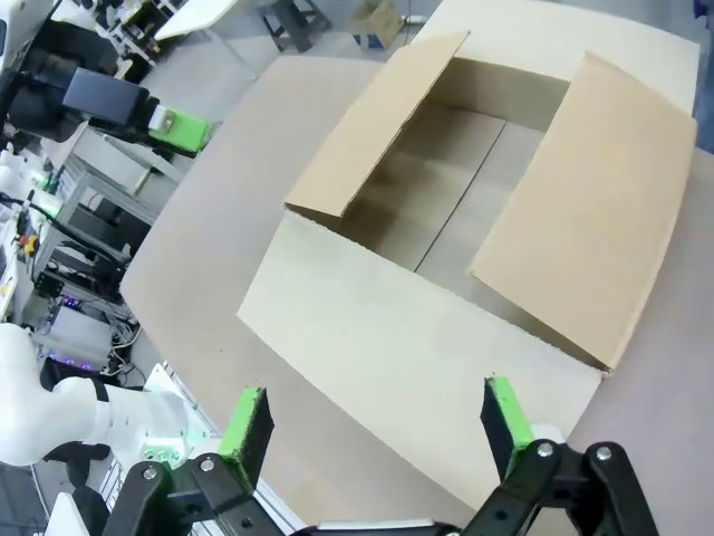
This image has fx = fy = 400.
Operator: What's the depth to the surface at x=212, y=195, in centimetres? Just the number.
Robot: 66.5
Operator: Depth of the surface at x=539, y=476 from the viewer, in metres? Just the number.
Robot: 0.083
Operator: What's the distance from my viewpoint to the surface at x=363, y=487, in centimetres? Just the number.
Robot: 37.5
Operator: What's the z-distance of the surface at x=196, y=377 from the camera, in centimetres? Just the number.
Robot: 52.8
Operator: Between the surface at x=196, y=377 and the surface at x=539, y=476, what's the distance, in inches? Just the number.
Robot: 20.9
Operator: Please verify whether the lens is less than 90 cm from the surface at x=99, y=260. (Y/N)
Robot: N.
